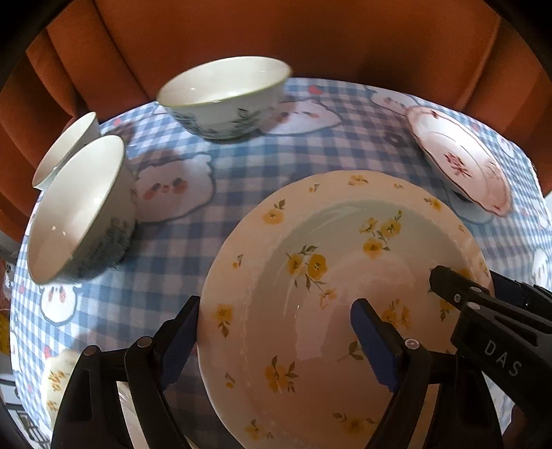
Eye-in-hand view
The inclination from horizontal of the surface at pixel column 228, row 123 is 70°.
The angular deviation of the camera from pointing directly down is 28°.
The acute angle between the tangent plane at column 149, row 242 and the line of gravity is 90°.
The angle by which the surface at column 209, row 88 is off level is 60°.
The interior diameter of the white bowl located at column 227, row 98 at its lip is 4.5 inches.
